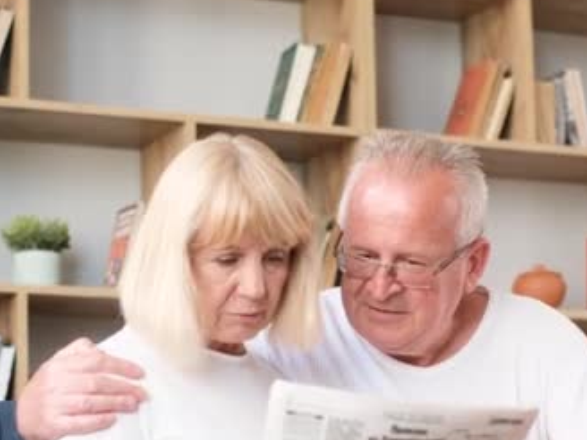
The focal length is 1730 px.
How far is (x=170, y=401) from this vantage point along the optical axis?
174 cm

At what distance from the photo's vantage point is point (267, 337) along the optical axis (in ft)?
6.48

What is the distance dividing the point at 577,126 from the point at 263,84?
2.55 feet

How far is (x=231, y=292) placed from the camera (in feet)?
5.75

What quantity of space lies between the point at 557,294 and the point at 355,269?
2.10m

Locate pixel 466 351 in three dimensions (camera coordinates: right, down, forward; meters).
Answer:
(0.22, 0.16, 2.15)

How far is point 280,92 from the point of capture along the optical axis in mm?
3991

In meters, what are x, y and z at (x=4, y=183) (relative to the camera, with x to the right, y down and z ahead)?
(-0.64, -0.08, 3.86)

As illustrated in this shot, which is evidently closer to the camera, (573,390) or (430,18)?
(573,390)

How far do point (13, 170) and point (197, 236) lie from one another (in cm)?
222

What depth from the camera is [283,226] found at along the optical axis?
5.75ft

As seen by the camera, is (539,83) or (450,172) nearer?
(450,172)

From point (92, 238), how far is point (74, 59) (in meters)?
0.41

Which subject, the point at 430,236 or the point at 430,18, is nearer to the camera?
the point at 430,236

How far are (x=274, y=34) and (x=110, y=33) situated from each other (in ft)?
1.35

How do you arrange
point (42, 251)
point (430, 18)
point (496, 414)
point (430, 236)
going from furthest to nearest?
point (430, 18) > point (42, 251) > point (430, 236) > point (496, 414)

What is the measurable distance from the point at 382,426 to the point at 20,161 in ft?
8.03

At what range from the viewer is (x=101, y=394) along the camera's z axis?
167 centimetres

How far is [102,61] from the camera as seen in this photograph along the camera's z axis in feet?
13.2

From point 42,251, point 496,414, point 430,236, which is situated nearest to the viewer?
point 496,414

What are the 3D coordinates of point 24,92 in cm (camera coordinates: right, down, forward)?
(-56, -27, 360)

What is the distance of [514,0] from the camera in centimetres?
417

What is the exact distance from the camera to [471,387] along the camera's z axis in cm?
213
